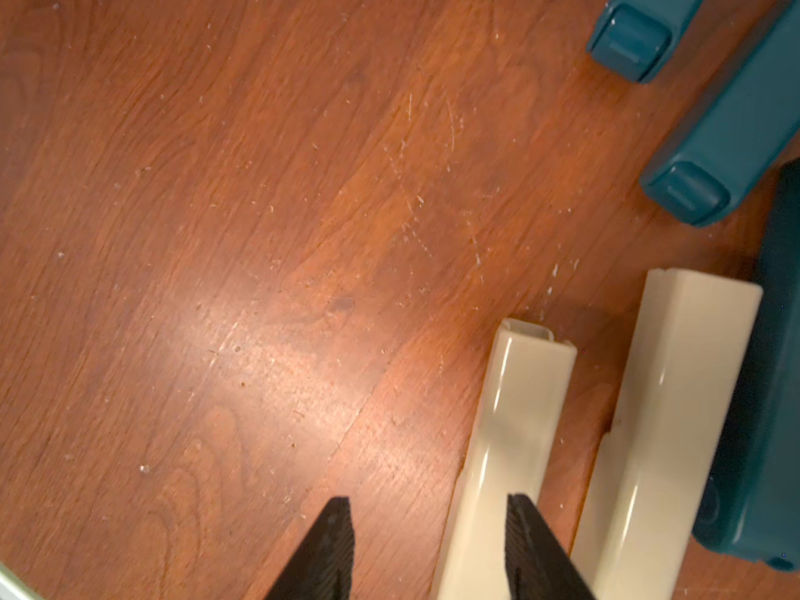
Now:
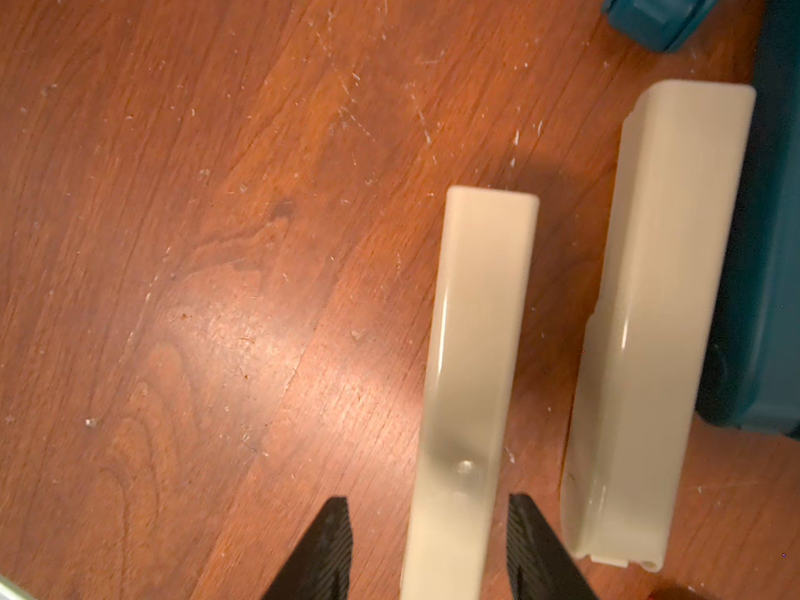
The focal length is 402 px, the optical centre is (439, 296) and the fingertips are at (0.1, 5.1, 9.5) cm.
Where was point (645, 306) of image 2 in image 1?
[658, 450]
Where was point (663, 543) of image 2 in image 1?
out of view
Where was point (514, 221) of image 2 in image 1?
[556, 368]
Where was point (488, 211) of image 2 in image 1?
[534, 355]
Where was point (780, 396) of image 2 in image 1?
[762, 533]
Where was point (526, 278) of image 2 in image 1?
[560, 415]
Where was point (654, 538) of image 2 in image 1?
out of view
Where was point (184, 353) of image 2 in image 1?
[238, 417]
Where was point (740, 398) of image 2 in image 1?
[729, 530]
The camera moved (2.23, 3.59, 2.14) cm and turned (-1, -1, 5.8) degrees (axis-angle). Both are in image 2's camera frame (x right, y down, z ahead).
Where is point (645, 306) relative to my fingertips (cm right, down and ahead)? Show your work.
Same point in image 1: (658, 450)
Lens distortion: small, but non-square pixels can throw off triangulation
Depth ≈ 11.5 cm
Right of the camera = (x - centre x) × depth / focal length = (645 - 439) × 11.5 / 402 = 5.9 cm
Down from the camera = (y - centre y) × depth / focal length = (306 - 296) × 11.5 / 402 = 0.3 cm
Offset = (right, down, depth) - fingertips = (5.9, 0.3, 11.5) - (0.1, 5.1, 9.5) = (5.8, -4.8, 2.0) cm
Between the fingers? no
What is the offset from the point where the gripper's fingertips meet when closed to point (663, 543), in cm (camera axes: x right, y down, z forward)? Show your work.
Same point in image 1: out of view, so can't triangulate
Depth ≈ 12.4 cm
Right of the camera ≈ 6.9 cm
Down from the camera ≈ 7.1 cm
Offset = (right, down, depth) - fingertips = (6.9, 7.1, 12.4) - (0.1, 5.1, 9.5) = (6.8, 2.0, 2.9) cm
Between the fingers? no
